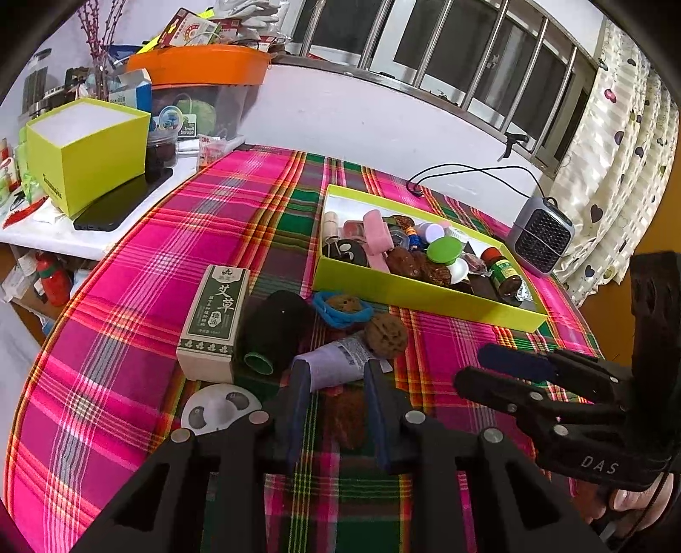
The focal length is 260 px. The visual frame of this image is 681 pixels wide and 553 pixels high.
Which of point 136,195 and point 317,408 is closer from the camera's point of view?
point 317,408

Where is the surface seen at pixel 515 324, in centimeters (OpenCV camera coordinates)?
(20.2, 2.9, 24.6)

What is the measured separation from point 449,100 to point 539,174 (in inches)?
14.61

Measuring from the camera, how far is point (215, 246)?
218 millimetres

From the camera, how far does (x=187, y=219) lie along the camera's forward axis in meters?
0.233

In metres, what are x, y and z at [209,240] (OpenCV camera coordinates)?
(-0.121, -0.055, 0.222)

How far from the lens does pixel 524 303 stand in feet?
0.844

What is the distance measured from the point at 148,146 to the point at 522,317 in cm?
55.6

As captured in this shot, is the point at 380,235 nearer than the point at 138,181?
Yes

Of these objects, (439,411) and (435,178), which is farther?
(435,178)

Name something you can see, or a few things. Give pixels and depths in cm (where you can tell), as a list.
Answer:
- green cap [444,251]: 21.1 cm
- yellow-green box [89,153]
- brown walnut [386,335]: 16.6 cm
- black phone [124,199]: 22.7 cm
- white disc [219,408]: 11.1 cm
- white tube [336,362]: 14.5 cm

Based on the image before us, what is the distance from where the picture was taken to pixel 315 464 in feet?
0.402

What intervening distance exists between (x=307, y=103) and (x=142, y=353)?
2.023 ft

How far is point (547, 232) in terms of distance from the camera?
343 mm

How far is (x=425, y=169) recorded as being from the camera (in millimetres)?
605

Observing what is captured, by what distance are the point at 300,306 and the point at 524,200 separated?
2.789 feet

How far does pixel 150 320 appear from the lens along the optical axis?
0.150 metres

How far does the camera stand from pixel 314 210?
305 millimetres
